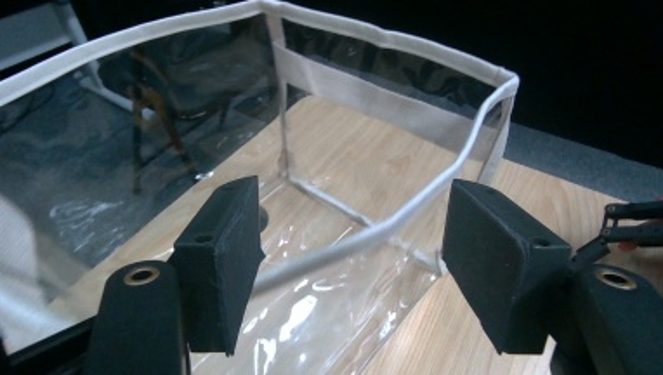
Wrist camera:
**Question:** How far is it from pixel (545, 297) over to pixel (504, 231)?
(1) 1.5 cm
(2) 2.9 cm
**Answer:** 1

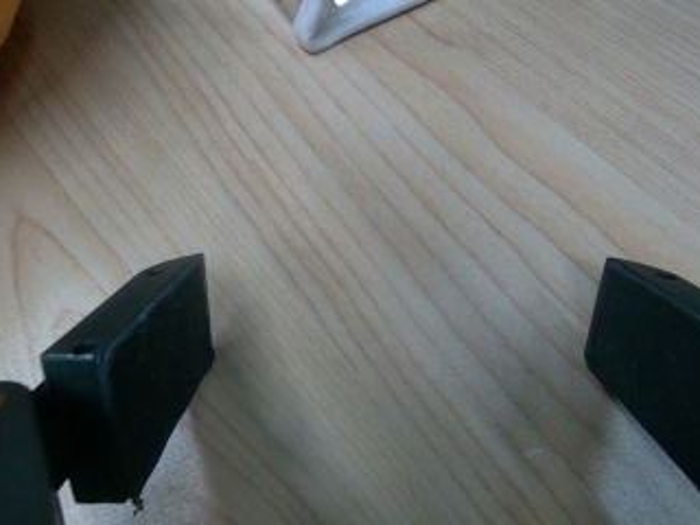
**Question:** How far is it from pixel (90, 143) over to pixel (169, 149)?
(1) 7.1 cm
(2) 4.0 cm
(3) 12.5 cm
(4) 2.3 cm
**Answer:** 4

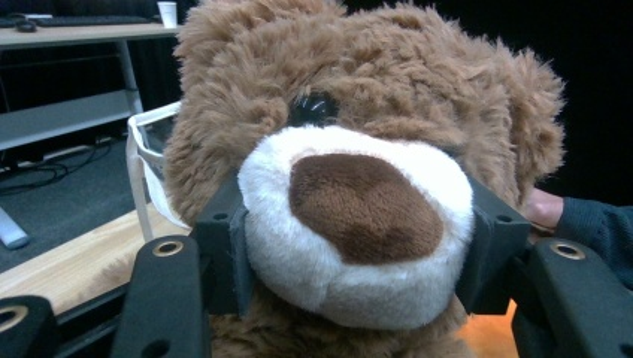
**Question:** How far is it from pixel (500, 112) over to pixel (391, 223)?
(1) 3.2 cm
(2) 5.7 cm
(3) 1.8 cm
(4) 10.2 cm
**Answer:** 2

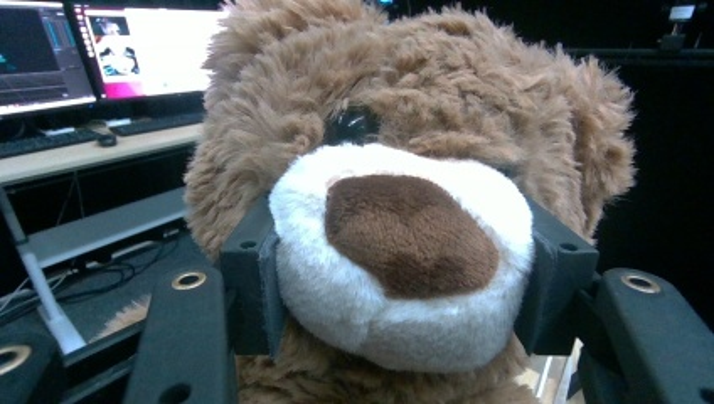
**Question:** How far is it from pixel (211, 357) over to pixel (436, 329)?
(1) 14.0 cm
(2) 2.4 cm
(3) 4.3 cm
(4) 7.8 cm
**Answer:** 3

